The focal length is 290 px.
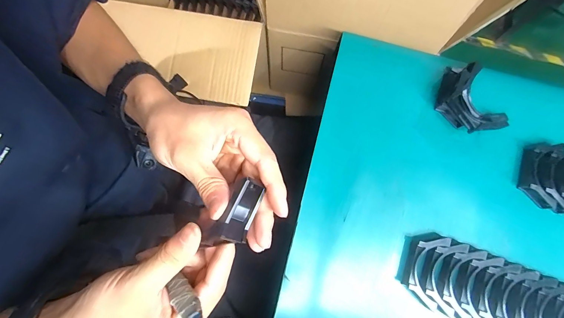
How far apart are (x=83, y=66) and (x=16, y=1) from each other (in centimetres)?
7.5

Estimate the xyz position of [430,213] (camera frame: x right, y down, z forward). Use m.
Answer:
(0.204, 0.074, 0.393)

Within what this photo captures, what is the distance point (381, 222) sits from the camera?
392 millimetres

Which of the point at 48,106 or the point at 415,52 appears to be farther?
the point at 415,52

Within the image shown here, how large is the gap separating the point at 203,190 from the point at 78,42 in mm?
223

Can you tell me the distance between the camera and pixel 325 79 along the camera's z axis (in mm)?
627

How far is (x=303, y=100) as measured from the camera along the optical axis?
0.689 meters

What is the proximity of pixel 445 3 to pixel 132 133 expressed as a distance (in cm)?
44.6

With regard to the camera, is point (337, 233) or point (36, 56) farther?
point (337, 233)

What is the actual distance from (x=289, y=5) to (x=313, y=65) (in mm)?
158

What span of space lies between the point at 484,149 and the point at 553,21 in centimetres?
142.7

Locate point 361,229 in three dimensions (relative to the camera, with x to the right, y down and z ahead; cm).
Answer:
(10.9, 9.6, 39.3)

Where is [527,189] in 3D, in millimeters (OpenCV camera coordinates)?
(337, 42, 392)

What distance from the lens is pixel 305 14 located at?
47.7 centimetres

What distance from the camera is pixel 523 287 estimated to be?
35.9 cm

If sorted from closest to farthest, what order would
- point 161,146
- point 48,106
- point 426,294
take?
point 161,146, point 48,106, point 426,294

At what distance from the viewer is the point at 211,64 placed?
1.654ft

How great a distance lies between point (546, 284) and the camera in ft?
1.188

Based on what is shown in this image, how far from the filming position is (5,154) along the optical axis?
24.4 centimetres

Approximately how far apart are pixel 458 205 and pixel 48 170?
49.4 centimetres

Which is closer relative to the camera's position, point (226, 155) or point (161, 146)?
point (161, 146)

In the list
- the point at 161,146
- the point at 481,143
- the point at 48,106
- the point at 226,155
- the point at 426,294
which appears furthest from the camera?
the point at 481,143

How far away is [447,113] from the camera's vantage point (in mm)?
421
